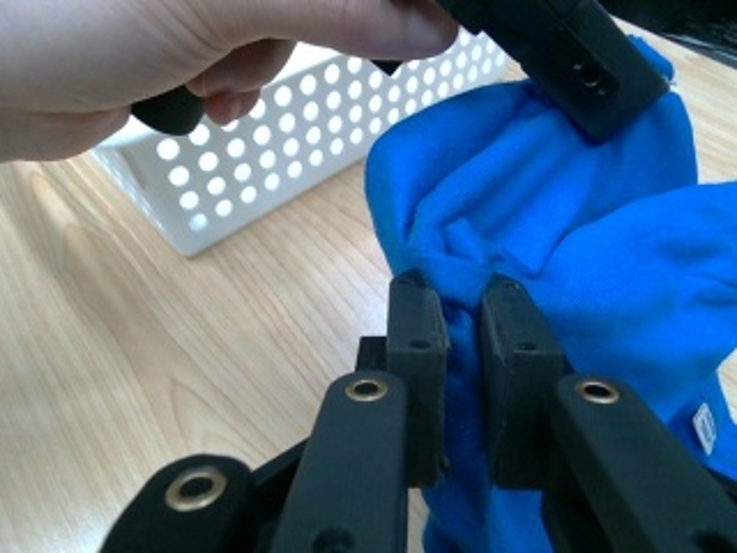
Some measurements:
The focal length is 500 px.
Work out how far point 383,277 is from the camera's viewpoint. Report lengths in inches.
Answer:
10 inches
Of point 3,206 and point 553,268, which is a longer way from the camera?
Answer:
point 3,206
What's the camera depth reading for point 56,84? Report lengths in inches.
Answer:
5 inches
Could you estimate how far point 19,291 is from the camera? Report lengths in inches.
Answer:
10 inches
What's nearer the camera in this picture, point 420,123 or point 97,130?
Answer:
point 420,123
